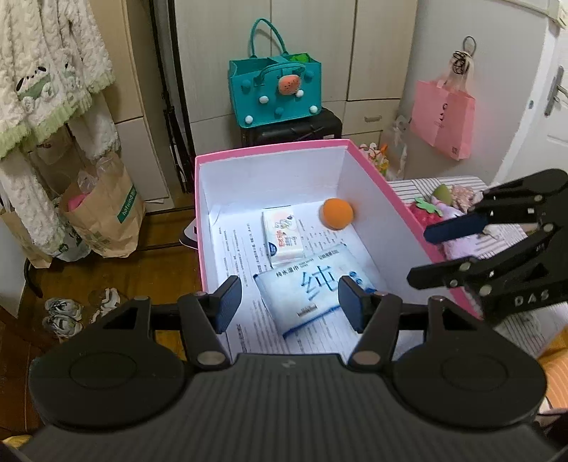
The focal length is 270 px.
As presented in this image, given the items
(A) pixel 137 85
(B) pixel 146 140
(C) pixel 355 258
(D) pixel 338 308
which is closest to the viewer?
(D) pixel 338 308

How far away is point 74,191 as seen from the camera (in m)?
0.758

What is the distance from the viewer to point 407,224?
251mm

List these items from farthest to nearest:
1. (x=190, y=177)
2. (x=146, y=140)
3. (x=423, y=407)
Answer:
1. (x=190, y=177)
2. (x=146, y=140)
3. (x=423, y=407)

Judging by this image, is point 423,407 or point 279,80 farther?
point 279,80

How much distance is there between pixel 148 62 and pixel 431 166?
52.73 inches

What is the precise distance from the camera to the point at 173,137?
1.153 metres

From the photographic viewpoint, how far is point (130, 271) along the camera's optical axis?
40.15 inches

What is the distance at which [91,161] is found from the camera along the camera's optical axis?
32.04 inches

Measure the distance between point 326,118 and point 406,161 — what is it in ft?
1.984

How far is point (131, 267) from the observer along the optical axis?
1.036m

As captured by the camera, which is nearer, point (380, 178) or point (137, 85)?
point (380, 178)

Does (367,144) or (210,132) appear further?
(367,144)

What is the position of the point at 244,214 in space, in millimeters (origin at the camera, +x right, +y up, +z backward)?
(-61, 6, -376)

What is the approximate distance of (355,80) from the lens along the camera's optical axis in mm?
1025

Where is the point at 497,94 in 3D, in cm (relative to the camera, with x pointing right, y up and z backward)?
(75.2, 44.3, -63.9)

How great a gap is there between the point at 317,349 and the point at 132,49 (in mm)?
1081

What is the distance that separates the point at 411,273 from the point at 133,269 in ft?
3.851

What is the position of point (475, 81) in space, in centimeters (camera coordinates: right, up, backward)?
(71.9, 52.2, -71.5)

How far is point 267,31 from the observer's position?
0.759 metres

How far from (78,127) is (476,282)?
1111 millimetres

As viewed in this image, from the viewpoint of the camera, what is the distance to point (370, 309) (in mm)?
105

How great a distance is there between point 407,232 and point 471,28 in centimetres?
102.1
